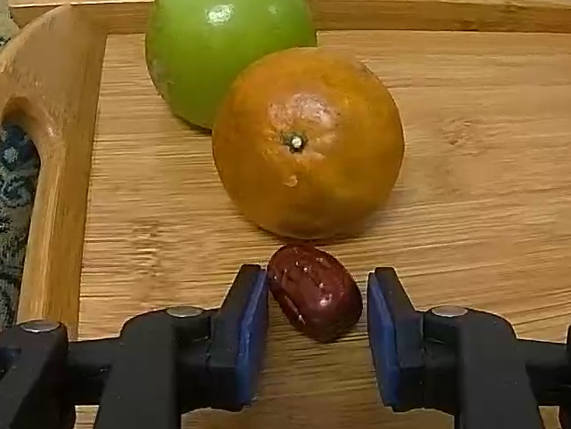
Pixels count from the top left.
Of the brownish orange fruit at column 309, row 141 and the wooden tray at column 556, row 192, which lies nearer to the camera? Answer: The nearer one is the brownish orange fruit.
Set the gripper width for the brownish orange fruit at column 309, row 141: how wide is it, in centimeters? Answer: The brownish orange fruit at column 309, row 141: about 5.2 centimeters.
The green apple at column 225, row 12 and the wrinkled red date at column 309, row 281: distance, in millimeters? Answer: I'd say 90 millimeters.
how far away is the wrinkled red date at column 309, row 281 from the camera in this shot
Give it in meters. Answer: Looks like 0.164 meters.
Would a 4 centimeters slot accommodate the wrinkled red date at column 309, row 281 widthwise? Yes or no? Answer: Yes
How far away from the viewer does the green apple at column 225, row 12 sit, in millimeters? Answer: About 206 millimeters.
